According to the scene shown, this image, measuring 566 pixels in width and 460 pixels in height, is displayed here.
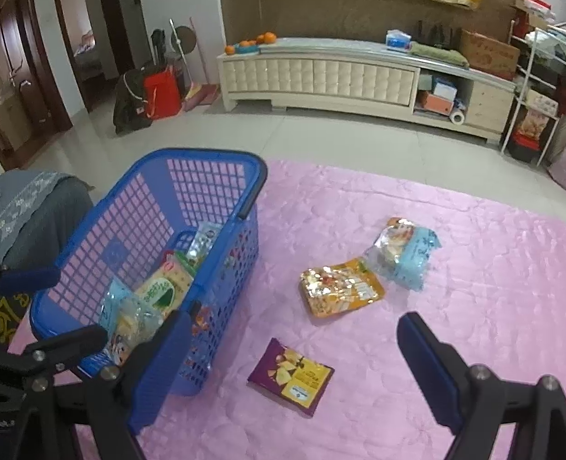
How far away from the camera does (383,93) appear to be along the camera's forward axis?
51.80 inches

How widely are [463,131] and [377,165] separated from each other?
67.5cm

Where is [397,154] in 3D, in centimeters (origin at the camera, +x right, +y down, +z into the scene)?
(54.4, -36.3, 122.9)

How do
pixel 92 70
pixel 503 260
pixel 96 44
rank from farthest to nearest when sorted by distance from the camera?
pixel 92 70, pixel 96 44, pixel 503 260

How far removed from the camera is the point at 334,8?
1283 millimetres

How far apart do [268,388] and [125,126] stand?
6.360ft

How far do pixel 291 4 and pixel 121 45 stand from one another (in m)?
2.40

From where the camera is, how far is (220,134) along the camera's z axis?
1460 millimetres

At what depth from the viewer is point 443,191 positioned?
1.356 feet

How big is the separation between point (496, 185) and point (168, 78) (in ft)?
6.60

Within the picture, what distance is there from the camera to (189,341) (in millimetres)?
107

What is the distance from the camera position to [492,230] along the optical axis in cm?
35.2

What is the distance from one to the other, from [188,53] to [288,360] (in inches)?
83.38

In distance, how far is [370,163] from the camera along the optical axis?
119.3cm

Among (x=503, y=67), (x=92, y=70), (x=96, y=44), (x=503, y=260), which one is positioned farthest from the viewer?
(x=92, y=70)

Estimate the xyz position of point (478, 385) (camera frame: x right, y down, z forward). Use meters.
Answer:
(0.056, 0.045, 0.057)

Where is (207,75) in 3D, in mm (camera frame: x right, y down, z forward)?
(-563, -1141, 1801)

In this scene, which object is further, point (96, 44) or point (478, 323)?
point (96, 44)

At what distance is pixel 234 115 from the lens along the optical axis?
5.231 ft

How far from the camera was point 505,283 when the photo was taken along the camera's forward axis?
0.29 metres

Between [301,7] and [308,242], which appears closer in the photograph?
[308,242]

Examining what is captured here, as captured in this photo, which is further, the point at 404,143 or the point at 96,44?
the point at 96,44

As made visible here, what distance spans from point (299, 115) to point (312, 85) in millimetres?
197
